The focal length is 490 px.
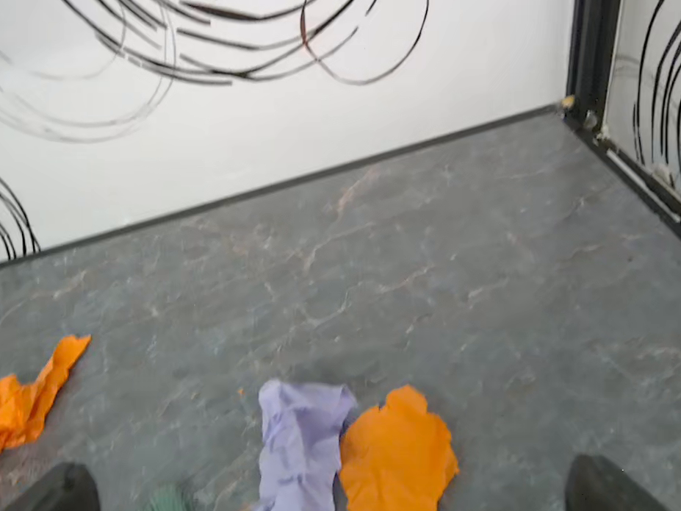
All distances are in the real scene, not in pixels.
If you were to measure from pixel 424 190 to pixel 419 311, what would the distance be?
129mm

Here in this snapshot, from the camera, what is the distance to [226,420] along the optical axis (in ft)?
1.116

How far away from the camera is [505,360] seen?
0.327 metres

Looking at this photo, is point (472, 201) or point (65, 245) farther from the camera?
point (65, 245)

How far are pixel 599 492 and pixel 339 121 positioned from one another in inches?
17.75

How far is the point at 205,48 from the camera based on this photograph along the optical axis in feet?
1.459

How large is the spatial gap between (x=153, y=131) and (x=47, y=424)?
26.3cm

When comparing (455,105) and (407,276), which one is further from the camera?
(455,105)

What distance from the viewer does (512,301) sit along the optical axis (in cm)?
35.4

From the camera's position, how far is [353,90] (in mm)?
487

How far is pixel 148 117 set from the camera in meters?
0.479

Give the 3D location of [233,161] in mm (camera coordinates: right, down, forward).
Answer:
(-115, -95, 517)

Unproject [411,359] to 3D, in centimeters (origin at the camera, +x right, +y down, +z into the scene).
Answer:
(4.7, 6.4, 34.1)

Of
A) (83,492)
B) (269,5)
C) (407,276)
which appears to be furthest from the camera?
(269,5)

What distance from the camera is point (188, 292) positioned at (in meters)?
0.428

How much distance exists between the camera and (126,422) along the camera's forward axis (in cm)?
35.6

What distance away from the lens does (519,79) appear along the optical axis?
502 mm

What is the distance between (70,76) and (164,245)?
17.3 centimetres

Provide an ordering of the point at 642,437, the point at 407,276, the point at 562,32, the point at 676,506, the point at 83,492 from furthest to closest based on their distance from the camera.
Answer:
the point at 562,32
the point at 407,276
the point at 642,437
the point at 676,506
the point at 83,492

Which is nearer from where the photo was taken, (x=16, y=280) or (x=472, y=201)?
(x=472, y=201)

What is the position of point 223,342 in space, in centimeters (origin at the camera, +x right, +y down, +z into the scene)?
(-9.0, 6.0, 38.4)

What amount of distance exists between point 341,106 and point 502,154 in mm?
164

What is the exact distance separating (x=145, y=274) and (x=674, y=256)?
1.395ft
